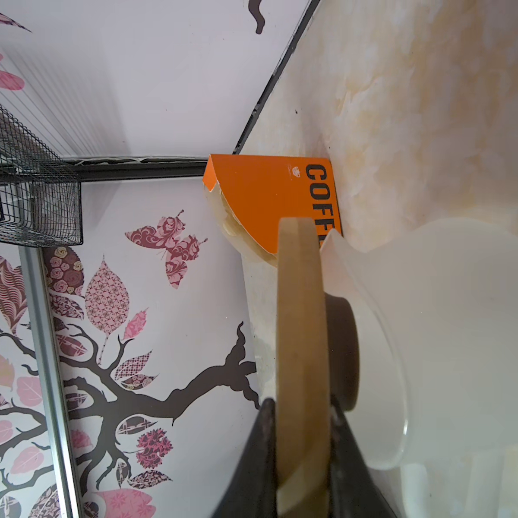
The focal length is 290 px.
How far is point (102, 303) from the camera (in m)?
0.684
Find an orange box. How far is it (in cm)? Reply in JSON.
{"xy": [261, 189], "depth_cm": 24.3}
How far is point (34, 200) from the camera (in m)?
0.621
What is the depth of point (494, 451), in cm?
15.8
